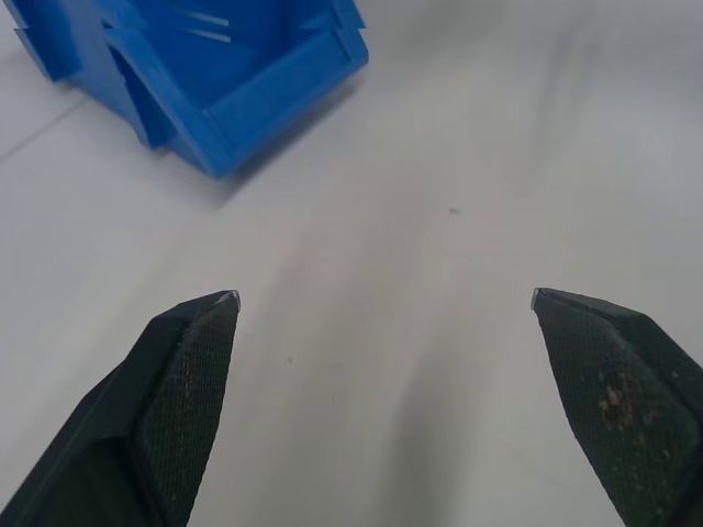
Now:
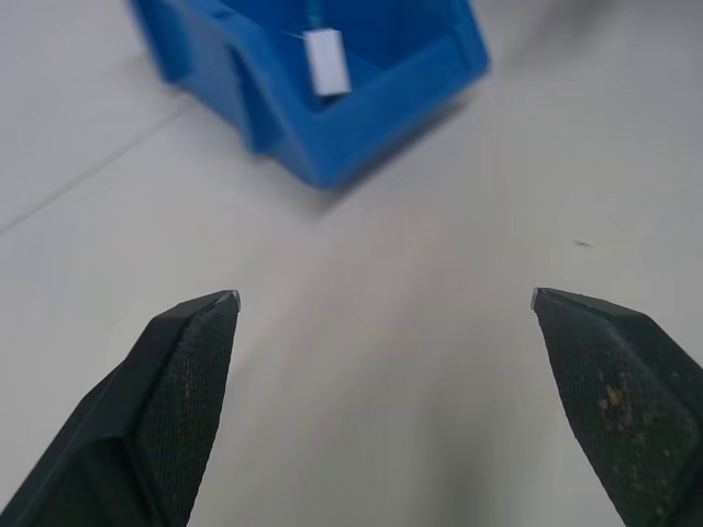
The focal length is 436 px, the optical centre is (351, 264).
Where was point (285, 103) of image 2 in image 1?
[172, 100]
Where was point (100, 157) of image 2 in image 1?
out of view
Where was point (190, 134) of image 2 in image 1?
[84, 132]
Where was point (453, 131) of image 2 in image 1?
[342, 116]
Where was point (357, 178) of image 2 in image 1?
[253, 167]
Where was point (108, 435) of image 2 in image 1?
on the gripper
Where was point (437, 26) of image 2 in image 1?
[320, 17]
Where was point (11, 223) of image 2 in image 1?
out of view
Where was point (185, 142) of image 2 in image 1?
[79, 140]
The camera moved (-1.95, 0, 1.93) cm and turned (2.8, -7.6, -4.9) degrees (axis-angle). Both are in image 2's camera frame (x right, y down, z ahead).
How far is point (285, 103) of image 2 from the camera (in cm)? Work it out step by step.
Match in image 1: (172, 100)
Lens distortion: small
Without the rotation = (172, 100) rotated by (-2.8, 7.6, 4.9) degrees = (251, 119)
Shift in x = 251 - 285 = -34 px
Pixels from centre = 251 - 351 = -100 px
Depth = (focal length * move right - pixels from centre * move ahead) / shift = (436 * (-1.95) - (-100) * 1.93) / (-34) = (-850.2 - (-193)) / (-34) = -657.2 / (-34) = 19.3 cm
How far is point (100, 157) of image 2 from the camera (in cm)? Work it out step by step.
Match in image 1: out of view, so can't triangulate
Depth ≈ 23.6 cm
